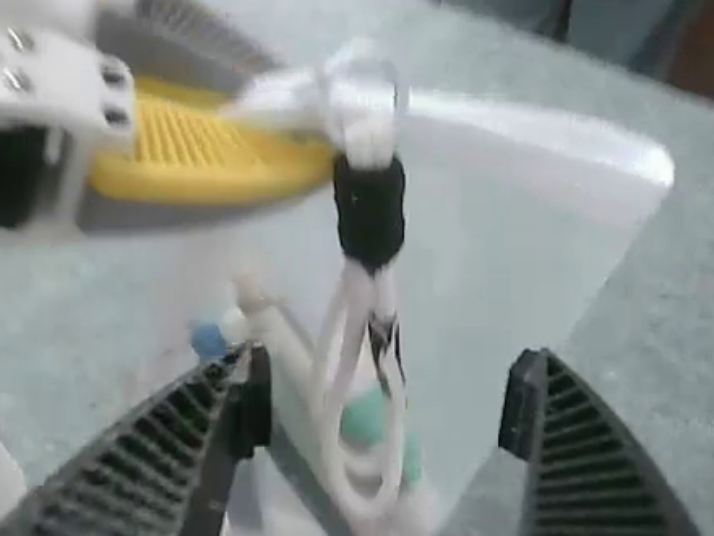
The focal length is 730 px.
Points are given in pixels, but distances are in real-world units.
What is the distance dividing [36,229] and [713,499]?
319mm

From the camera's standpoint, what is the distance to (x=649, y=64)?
3.152 feet

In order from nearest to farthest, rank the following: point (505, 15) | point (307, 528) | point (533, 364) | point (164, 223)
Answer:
point (533, 364), point (164, 223), point (307, 528), point (505, 15)

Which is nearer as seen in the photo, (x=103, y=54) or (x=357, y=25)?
(x=103, y=54)

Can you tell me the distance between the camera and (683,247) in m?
0.455

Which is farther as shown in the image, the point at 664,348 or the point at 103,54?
the point at 664,348

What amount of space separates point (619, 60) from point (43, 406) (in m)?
0.832

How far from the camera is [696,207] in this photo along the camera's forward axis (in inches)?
18.89

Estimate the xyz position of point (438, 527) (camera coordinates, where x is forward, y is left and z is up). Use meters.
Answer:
(0.334, -0.036, -0.114)

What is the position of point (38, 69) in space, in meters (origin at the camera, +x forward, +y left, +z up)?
(0.147, 0.065, 0.041)

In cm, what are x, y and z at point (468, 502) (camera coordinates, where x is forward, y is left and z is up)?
(34.5, -5.1, -10.7)

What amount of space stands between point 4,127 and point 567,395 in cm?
11.6

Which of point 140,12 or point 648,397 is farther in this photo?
point 648,397

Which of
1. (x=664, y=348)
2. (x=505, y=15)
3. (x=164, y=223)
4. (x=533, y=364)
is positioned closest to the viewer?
(x=533, y=364)

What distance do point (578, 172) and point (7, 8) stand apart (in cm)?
14.1

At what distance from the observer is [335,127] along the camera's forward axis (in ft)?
0.601

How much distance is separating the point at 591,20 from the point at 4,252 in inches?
30.37

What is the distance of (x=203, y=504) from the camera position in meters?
0.103

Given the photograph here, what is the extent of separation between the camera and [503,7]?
0.948 metres

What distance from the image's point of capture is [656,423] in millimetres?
375

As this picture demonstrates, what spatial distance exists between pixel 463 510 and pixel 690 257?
0.715 ft

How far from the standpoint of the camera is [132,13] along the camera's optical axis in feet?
0.582

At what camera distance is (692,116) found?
0.543 meters
